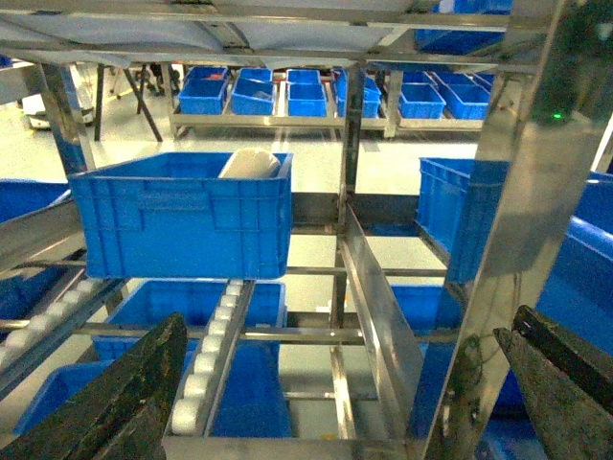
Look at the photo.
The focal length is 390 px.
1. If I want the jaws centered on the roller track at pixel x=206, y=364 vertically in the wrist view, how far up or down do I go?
Down 0.262 m.
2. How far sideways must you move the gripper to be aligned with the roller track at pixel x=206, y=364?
Left 0.126 m.
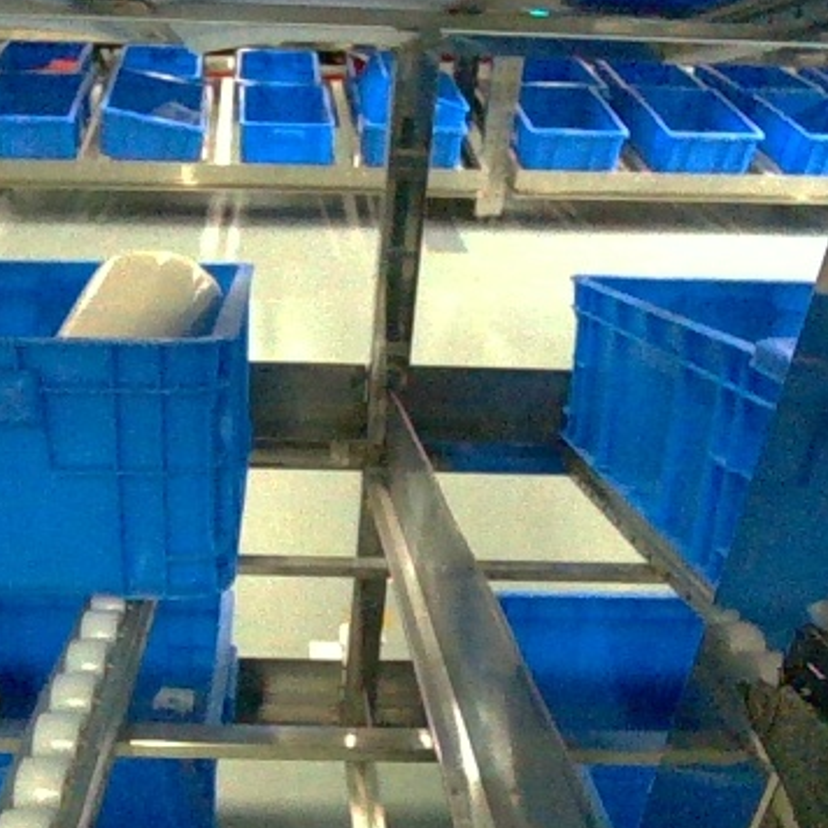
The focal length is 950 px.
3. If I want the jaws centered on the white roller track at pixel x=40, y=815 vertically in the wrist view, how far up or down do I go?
Down 0.264 m.
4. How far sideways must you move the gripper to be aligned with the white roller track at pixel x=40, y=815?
Left 0.121 m.
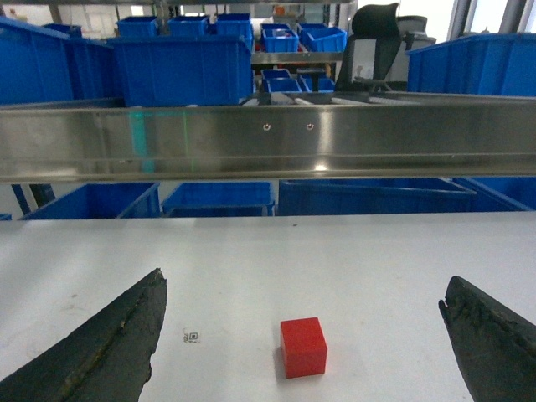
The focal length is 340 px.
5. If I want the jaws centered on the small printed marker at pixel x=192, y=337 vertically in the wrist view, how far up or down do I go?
Down 0.210 m.
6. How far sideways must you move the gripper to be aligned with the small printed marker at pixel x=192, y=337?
Left 0.094 m.
